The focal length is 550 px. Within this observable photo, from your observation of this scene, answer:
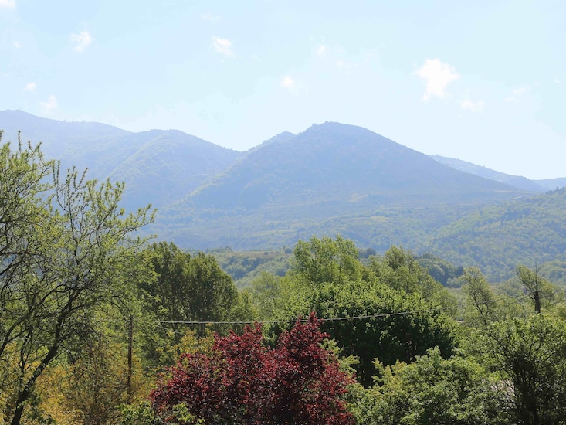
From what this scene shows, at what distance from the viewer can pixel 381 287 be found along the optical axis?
1339 inches

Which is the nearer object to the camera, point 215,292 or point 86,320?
point 86,320

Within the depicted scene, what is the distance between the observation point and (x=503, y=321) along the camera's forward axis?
1543 cm

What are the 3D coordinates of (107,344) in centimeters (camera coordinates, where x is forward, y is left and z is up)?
(1236, 412, -310)

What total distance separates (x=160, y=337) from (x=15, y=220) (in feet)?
86.2

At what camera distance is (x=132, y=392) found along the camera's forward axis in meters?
24.4

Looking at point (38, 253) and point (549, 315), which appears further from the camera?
point (549, 315)

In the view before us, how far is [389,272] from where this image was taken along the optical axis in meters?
54.2

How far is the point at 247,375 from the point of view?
38.2ft

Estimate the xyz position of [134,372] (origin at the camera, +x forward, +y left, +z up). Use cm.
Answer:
(2549, 718, -773)

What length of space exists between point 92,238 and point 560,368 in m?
12.0

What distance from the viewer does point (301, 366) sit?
461 inches

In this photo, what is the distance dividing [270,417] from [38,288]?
5587 millimetres

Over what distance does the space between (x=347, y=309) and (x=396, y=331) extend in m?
2.72

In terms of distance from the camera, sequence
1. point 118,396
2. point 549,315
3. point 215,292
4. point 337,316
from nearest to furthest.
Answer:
point 549,315, point 118,396, point 337,316, point 215,292

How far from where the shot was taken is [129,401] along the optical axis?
24.2 m

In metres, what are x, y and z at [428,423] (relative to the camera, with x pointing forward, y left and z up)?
(15.69, -4.17, -6.06)

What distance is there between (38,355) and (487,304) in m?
52.1

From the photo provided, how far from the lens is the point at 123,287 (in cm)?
1225

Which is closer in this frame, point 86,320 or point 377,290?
point 86,320

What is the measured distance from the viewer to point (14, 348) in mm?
12308

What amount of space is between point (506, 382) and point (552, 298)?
2866 inches

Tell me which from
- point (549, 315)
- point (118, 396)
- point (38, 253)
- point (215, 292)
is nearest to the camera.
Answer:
point (38, 253)
